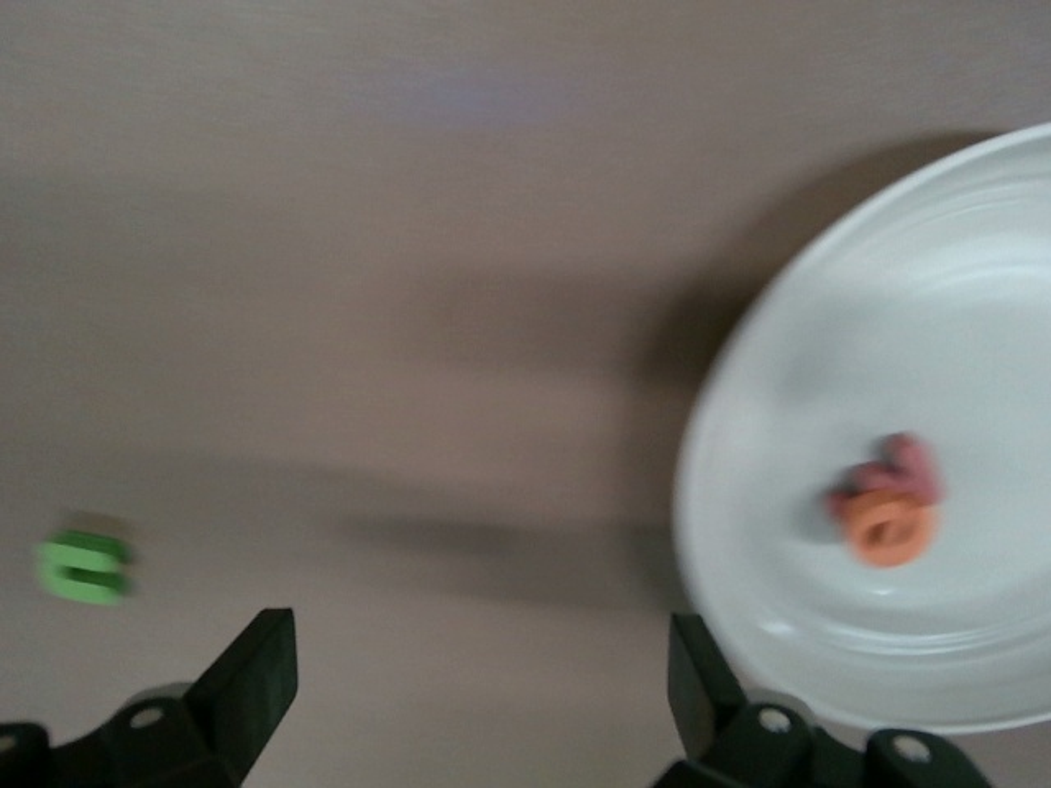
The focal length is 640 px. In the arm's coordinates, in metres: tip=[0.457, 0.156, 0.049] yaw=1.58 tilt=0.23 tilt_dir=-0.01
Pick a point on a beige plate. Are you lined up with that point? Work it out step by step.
Beige plate: pixel (918, 655)
Spot straight below the gripper: (496, 514)
Offset right in the picture ≈ 0.151 m
Offset up in the picture ≈ -0.056 m
Picture right, in the arm's axes = (cos(yaw), sin(yaw)) = (cos(1.58), sin(1.58)) = (-0.009, 1.000)
Picture up, in the arm's axes = (-sin(yaw), cos(yaw)) = (-1.000, -0.009)
Move = offset right × picture right + offset up × picture up = 0.151 × (-0.009, 1.000) + (-0.056) × (-1.000, -0.009) = (0.055, 0.152) m
Goal = tip + move = (0.457, 0.156) + (0.055, 0.152) = (0.512, 0.308) m
Distance to move = √(0.055² + 0.152²) = 0.162 m
Lined up (within 0.02 m)? 0.162 ≥ 0.02, so no
